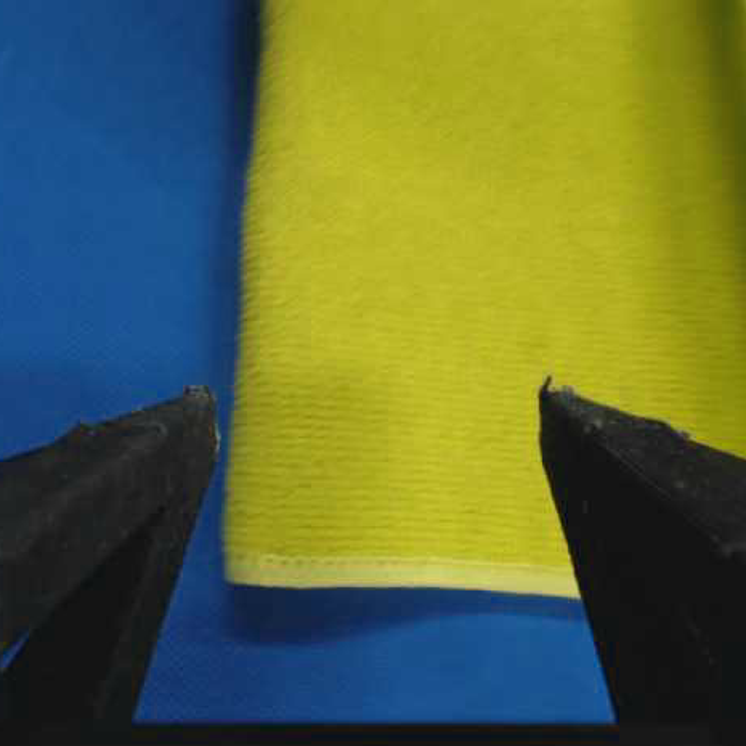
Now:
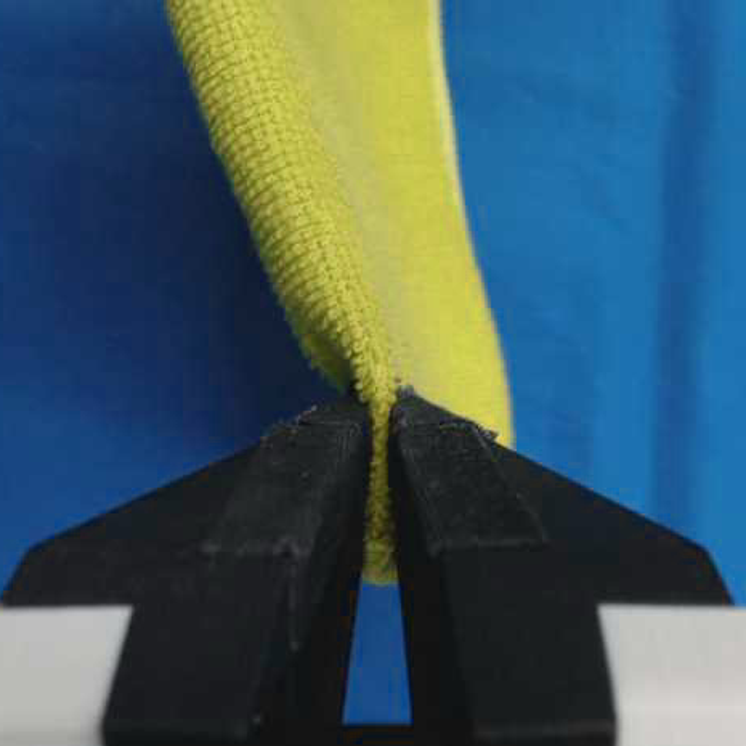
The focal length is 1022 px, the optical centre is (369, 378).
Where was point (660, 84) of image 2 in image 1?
out of view
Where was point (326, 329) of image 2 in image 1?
moved
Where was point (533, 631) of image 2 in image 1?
on the gripper
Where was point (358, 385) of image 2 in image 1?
moved
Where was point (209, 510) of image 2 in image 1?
on the gripper
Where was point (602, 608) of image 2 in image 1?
on the gripper
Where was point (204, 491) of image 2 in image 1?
on the gripper
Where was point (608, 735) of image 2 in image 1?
on the gripper
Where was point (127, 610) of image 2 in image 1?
on the gripper
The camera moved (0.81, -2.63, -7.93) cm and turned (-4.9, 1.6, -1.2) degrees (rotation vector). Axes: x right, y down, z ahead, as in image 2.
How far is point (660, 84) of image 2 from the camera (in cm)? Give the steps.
Match in image 1: out of view, so can't triangulate
Estimated depth: about 30.6 cm
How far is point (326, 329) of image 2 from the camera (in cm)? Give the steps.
Match in image 1: it moved, so can't triangulate
Estimated depth: about 14.9 cm
